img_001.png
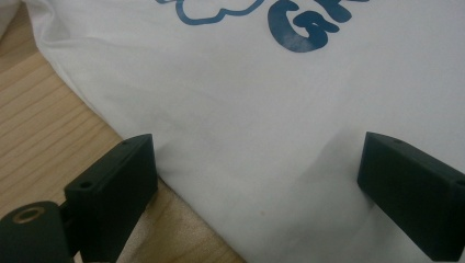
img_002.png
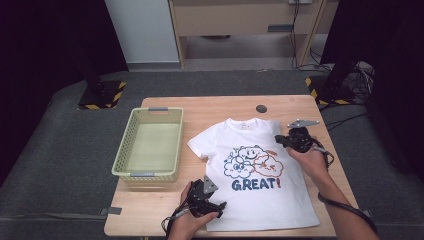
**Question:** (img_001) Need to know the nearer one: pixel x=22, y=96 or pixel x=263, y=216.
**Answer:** pixel x=263, y=216

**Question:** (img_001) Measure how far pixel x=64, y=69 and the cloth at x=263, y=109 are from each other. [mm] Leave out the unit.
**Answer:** 105

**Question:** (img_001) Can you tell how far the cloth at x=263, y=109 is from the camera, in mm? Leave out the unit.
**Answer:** 113

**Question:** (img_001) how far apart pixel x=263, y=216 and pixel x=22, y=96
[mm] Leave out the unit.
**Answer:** 128

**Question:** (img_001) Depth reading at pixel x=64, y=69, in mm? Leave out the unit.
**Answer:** 122

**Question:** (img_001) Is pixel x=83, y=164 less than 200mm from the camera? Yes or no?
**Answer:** yes

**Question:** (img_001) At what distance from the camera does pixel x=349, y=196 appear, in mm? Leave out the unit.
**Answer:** 97

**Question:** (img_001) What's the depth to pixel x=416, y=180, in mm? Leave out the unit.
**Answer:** 65

